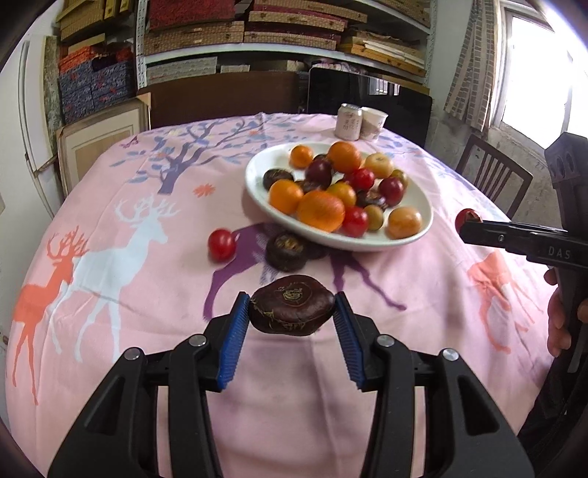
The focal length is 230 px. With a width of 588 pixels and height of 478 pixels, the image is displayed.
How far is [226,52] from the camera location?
871 millimetres

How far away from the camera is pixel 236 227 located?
0.811 feet

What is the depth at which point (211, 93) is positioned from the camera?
95.8 cm

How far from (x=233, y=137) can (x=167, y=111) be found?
2.684 feet

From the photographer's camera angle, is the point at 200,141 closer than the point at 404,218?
No

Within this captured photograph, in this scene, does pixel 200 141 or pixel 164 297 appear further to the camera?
pixel 200 141

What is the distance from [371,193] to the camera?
27.4cm

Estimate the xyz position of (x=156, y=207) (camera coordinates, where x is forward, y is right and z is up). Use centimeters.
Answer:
(26.0, -17.8, 4.7)

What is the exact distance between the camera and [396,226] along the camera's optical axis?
232 millimetres

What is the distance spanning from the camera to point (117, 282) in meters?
0.171

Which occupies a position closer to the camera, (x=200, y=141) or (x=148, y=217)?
(x=148, y=217)

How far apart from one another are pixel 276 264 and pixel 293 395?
117 mm

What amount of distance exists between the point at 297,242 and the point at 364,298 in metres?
0.081

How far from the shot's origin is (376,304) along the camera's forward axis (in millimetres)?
190

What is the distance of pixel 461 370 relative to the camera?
0.171 feet

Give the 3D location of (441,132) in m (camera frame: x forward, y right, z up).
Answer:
(1.291, 1.149, 0.839)

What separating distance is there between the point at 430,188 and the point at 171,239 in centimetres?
43.2

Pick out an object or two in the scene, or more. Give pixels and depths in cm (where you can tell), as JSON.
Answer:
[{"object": "white oval plate", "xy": [257, 183]}, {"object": "loose red tomato", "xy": [221, 244], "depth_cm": 20.1}, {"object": "drink can", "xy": [348, 121], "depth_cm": 49.4}, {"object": "paper cup", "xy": [373, 121], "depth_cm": 49.7}, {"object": "wooden chair", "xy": [493, 172]}, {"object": "dark brown water chestnut", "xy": [291, 311]}]
